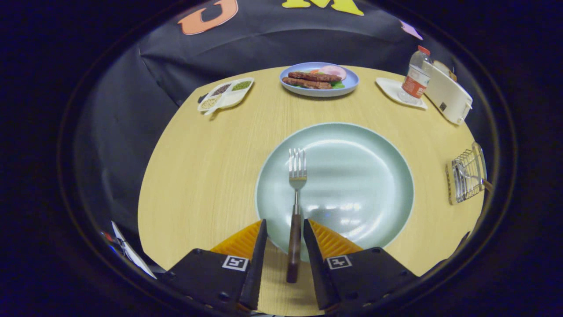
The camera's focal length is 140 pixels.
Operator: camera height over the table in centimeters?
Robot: The lens's height over the table is 20.1 centimetres.
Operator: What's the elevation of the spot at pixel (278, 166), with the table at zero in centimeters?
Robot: Measured up from the table, the spot at pixel (278, 166) is at 1.9 centimetres.
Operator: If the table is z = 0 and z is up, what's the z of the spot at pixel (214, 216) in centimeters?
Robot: Measured up from the table, the spot at pixel (214, 216) is at 0.0 centimetres.
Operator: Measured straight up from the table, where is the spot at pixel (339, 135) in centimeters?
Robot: The spot at pixel (339, 135) is 1.8 centimetres above the table.
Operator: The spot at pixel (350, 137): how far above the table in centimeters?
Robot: Measured up from the table, the spot at pixel (350, 137) is at 1.9 centimetres.
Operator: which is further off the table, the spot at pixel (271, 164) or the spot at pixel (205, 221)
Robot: The one that's higher is the spot at pixel (271, 164).
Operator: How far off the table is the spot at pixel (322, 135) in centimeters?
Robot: Relative to the table, the height of the spot at pixel (322, 135) is 1.8 centimetres.
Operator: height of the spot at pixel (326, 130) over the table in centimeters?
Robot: Relative to the table, the height of the spot at pixel (326, 130) is 2.3 centimetres.
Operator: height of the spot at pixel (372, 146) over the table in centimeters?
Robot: Measured up from the table, the spot at pixel (372, 146) is at 2.1 centimetres.
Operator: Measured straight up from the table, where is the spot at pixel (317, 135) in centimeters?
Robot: The spot at pixel (317, 135) is 1.9 centimetres above the table.
